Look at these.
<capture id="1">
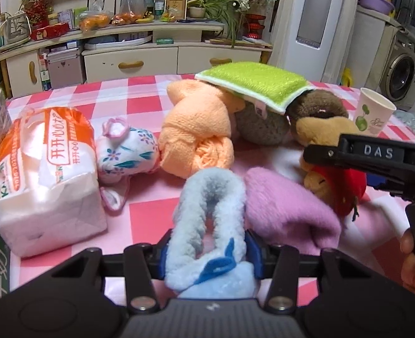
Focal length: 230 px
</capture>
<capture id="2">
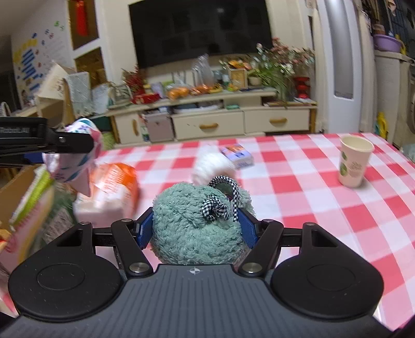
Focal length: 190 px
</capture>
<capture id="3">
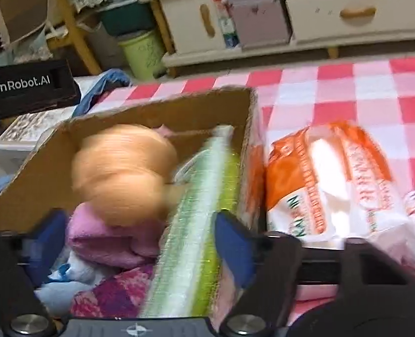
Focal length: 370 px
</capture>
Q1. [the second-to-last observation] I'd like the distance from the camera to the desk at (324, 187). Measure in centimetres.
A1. Roughly 29.2 centimeters.

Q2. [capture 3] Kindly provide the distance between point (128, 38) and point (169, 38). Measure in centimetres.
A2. Roughly 21.8 centimeters.

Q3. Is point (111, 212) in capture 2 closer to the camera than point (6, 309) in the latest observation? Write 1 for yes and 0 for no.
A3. 0

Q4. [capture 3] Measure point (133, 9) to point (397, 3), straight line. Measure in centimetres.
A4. Roughly 109.4 centimeters.

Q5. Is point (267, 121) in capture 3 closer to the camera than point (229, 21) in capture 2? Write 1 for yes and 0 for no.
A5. 1

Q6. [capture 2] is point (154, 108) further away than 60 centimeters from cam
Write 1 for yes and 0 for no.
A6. 1

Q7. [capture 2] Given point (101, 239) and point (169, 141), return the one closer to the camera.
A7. Point (101, 239).

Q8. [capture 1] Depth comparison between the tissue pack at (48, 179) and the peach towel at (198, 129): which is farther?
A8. The peach towel.

